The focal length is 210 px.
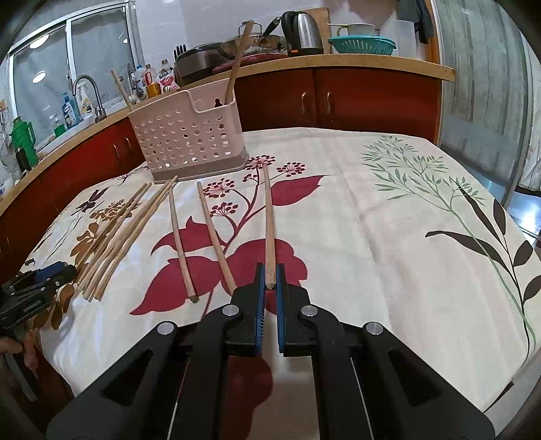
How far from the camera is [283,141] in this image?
40.5 centimetres

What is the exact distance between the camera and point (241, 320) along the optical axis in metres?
0.08

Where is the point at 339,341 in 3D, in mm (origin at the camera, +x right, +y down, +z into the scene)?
(24, 43, 61)

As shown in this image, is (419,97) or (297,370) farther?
(419,97)

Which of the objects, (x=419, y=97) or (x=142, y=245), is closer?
(x=142, y=245)

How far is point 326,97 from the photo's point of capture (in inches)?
21.24

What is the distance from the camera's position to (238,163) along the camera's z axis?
32.0 centimetres

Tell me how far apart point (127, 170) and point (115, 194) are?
0.52 m

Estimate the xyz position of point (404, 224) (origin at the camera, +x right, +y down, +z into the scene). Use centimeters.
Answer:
(13.3, 0.6, 17.8)

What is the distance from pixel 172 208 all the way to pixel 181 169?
0.09m

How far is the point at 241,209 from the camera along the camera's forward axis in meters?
0.24

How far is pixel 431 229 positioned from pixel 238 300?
0.641 feet

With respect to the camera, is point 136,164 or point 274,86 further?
point 136,164

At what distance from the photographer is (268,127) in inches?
28.12

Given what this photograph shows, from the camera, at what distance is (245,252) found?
7.26 inches

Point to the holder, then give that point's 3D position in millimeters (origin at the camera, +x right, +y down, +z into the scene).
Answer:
(186, 135), at (-131, -128, 285)

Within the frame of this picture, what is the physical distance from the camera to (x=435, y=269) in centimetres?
13.1

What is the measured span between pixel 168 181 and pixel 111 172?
2.067ft
